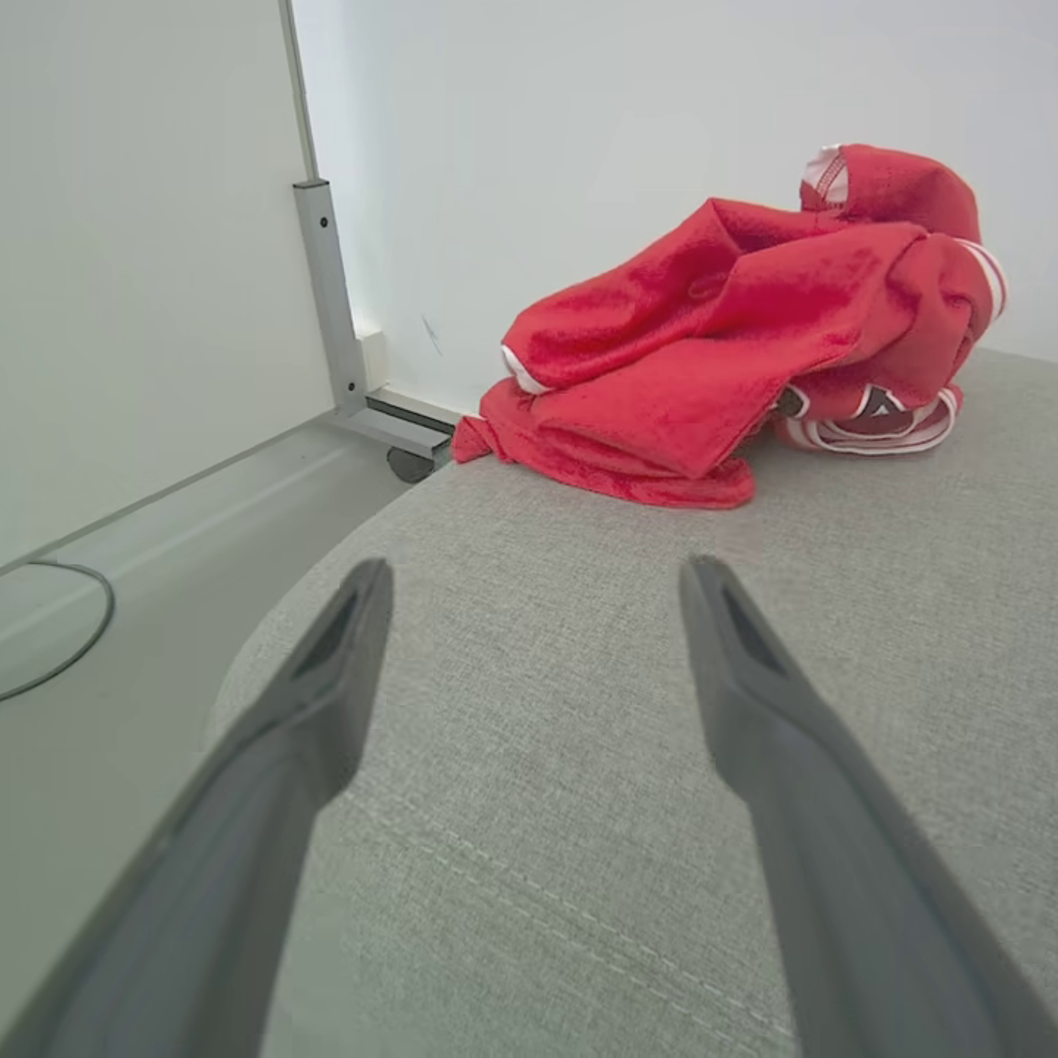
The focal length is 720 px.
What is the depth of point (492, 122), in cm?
82.1
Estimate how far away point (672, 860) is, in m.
0.215
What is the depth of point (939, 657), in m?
0.255
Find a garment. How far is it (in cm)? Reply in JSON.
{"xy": [792, 318], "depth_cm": 31.2}
